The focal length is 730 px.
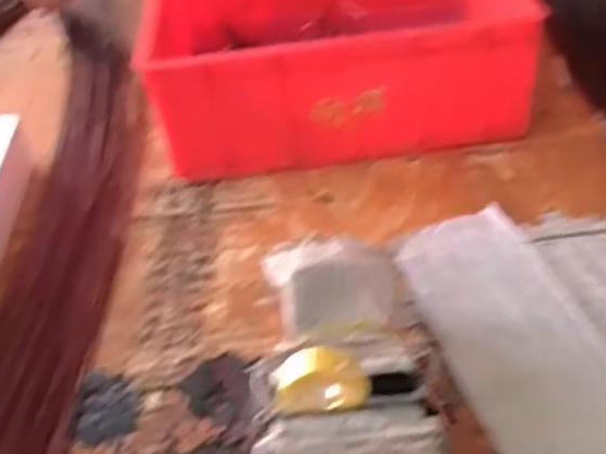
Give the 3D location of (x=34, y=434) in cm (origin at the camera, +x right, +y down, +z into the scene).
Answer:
(-20.3, 15.7, 57.3)

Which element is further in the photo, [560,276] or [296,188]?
[296,188]

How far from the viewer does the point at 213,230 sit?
0.73 metres

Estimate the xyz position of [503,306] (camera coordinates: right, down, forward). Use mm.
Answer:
(167, 66, 609)

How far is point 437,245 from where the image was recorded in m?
0.68

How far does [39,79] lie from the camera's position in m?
1.00

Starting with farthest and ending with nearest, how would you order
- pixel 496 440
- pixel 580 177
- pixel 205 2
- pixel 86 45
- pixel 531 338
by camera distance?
pixel 86 45 > pixel 205 2 > pixel 580 177 > pixel 531 338 > pixel 496 440

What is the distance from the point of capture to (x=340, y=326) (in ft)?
1.53

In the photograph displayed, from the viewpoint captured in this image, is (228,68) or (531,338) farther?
(228,68)

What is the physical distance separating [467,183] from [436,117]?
77mm

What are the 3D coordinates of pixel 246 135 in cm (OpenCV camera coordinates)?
(-5.9, -9.5, 76.3)

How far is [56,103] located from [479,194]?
1.803 ft

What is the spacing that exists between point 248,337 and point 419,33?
332 millimetres

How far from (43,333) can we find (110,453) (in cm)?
13.9

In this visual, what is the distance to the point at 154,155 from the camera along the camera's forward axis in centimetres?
83.2

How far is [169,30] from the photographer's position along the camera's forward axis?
2.836ft

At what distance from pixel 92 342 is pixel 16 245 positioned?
179mm

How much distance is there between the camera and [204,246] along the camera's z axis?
721 millimetres

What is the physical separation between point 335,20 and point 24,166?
40.5 cm

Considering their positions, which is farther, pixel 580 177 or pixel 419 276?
pixel 580 177

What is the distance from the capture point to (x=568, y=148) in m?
0.75

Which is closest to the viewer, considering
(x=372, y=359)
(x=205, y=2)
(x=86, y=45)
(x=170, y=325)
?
(x=372, y=359)

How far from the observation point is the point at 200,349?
62.5 centimetres
